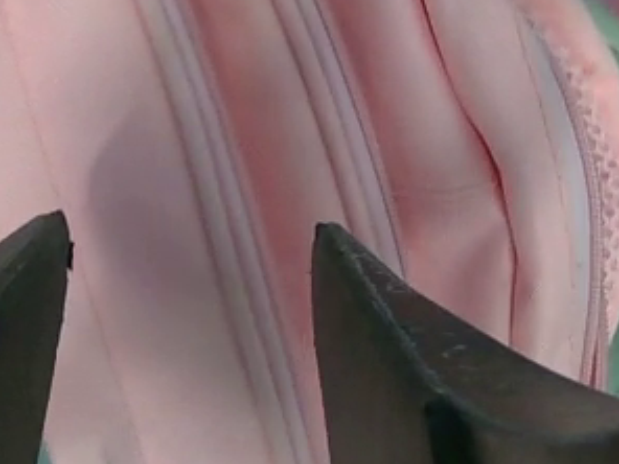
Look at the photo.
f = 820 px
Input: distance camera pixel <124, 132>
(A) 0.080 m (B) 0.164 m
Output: B
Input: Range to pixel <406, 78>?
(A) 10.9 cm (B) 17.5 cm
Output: B
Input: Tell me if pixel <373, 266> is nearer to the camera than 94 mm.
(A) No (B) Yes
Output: A
